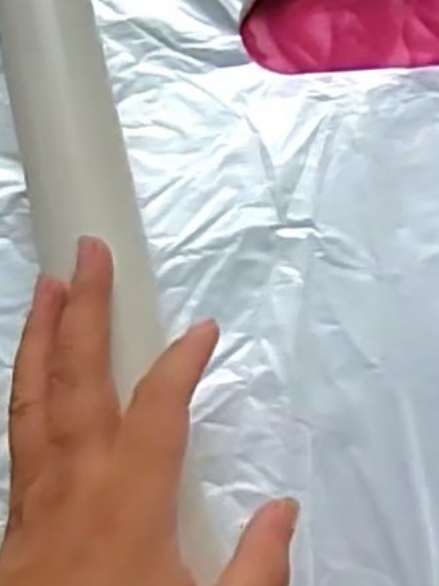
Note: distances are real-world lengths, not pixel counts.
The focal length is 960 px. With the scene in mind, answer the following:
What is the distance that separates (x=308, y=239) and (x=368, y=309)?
1.39 inches

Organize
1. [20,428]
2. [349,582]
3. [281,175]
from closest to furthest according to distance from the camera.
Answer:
[20,428]
[349,582]
[281,175]

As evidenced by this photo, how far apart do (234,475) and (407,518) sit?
2.44 inches

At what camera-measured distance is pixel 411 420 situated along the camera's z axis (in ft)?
1.144

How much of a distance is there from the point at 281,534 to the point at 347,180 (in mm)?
142

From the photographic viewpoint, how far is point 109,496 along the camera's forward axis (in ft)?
0.933

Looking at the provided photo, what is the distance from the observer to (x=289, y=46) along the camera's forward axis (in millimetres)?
393

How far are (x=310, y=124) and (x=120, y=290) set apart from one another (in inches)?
4.29

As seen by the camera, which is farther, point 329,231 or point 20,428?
point 329,231

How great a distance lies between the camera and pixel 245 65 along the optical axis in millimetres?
388

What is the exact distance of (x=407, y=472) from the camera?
344 millimetres

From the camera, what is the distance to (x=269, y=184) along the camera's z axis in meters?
0.373

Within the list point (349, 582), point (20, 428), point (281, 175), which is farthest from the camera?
point (281, 175)

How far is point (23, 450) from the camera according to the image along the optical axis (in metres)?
0.305

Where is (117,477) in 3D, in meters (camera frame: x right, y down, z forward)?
(-0.030, 0.054, 0.288)

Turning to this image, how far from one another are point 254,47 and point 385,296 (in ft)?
0.387

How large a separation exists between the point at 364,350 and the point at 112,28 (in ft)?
0.544

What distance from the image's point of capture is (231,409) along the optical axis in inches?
13.79

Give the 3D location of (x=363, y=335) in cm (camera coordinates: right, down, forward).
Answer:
(5.3, 1.5, 35.6)

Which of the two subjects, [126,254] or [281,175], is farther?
[281,175]

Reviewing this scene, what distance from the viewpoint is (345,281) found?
0.362 meters

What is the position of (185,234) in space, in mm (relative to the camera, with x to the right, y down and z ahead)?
(-13, -23, 365)
